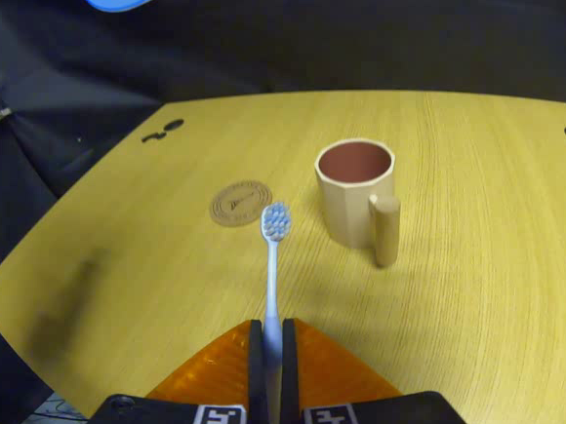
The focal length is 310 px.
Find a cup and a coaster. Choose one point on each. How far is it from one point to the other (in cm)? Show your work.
Cup: pixel (353, 193), depth ≈ 26.5 cm
Coaster: pixel (239, 203), depth ≈ 42.6 cm
Offset across the image ≈ 11.5 cm
Depth offset = 42.6 - 26.5 = 16.1 cm
Straight-line distance = sqrt(offset across the image^2 + depth offset^2) = sqrt(11.5^2 + 16.1^2) = 19.8 cm
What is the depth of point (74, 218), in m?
0.515
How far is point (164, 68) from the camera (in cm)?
67.9
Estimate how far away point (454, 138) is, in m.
0.412
